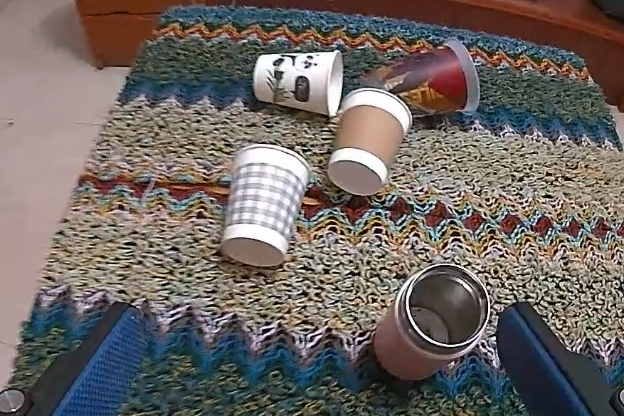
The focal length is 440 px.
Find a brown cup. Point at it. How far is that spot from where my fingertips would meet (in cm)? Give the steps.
Where the fingertips would meet: at (315, 297), depth: about 13.1 cm
Brown cup: at (376, 120), depth: about 39.3 cm
Forward = object depth - fingertip depth = 39.3 - 13.1 = 26.2 cm
Right of the fingertips: about 5.5 cm
Down from the fingertips: about -9.1 cm
Total distance = sqrt(forward^2 + right^2 + down^2) = sqrt(26.2^2 + 5.5^2 + (-9.1)^2) = 28.3 cm
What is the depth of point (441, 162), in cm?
45.1
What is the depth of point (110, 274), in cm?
35.9
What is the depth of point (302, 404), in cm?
30.5
